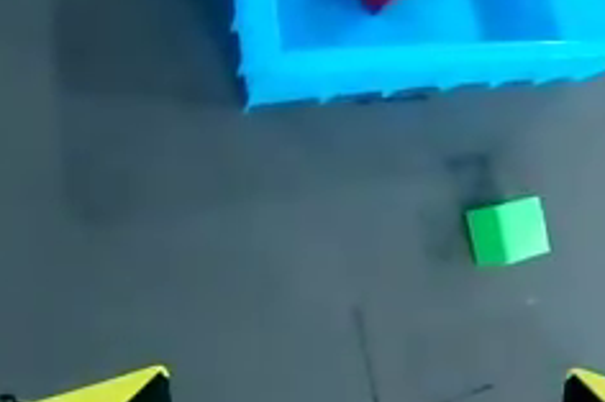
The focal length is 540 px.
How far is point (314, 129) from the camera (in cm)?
26.0
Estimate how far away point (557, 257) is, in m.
0.301
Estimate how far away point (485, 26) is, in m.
0.304
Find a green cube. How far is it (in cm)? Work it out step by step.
Location: (508, 231)
Edge pixels: (473, 240), (545, 224)
Size in pixels = sqrt((545 - 473)**2 + (240 - 224)**2) = 74 px
Actual size ~ 3.8 cm
Depth = focal length * actual size / size in pixels = 540 * 3.8 / 74 = 27.7 cm
